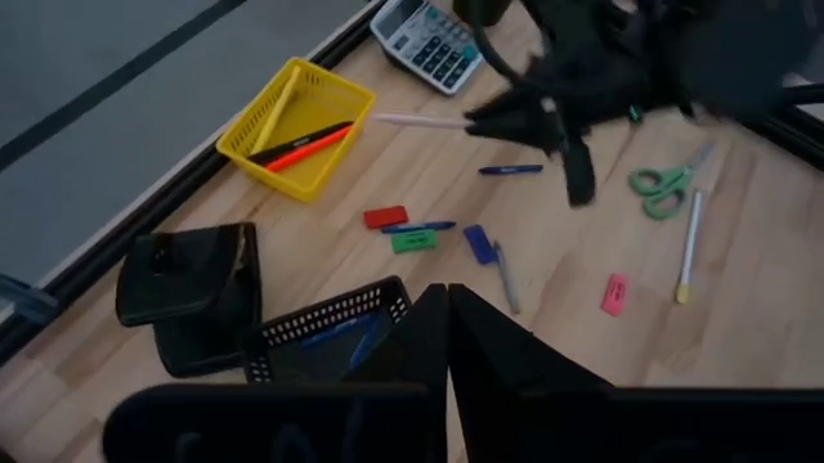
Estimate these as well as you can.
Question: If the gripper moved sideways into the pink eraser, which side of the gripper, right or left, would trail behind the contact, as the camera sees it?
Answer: Left.

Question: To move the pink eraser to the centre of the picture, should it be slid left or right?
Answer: Left.

